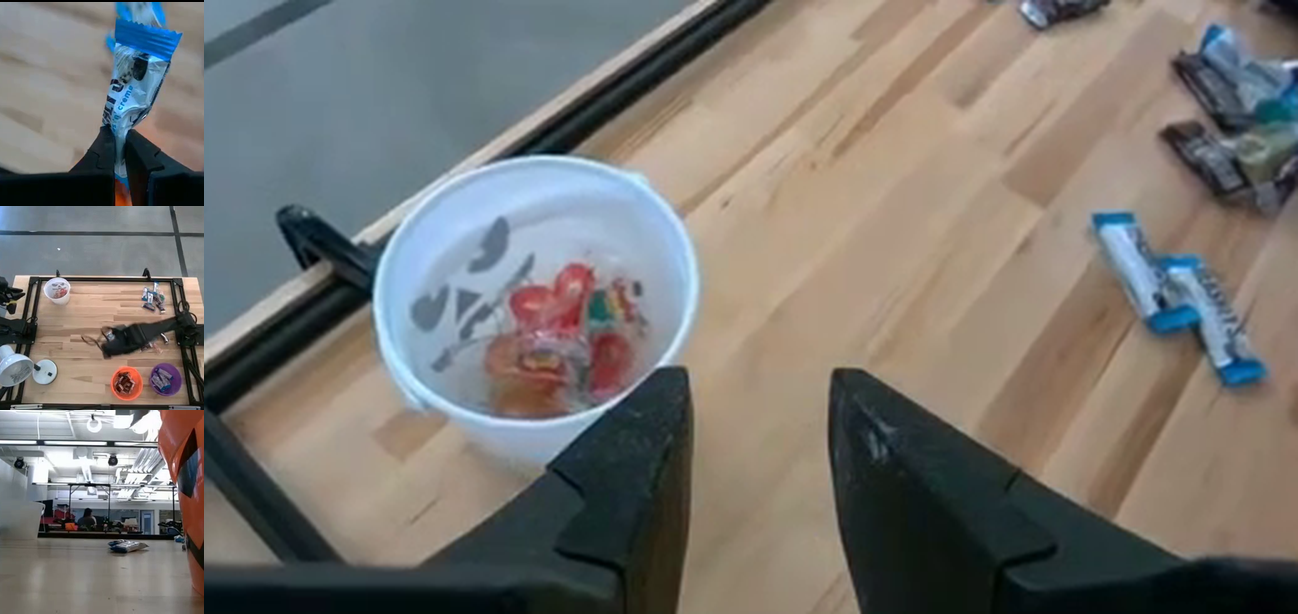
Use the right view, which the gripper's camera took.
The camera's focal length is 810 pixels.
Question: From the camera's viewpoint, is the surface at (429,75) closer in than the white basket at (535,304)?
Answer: No.

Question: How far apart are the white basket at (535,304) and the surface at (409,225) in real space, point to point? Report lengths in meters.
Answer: 0.087 m.

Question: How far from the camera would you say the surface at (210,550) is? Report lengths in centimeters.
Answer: 38.6 cm.

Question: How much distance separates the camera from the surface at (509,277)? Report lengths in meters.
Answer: 0.450 m.

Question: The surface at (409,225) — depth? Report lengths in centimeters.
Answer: 36.9 cm.

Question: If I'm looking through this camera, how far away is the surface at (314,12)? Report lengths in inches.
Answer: 70.4 in.

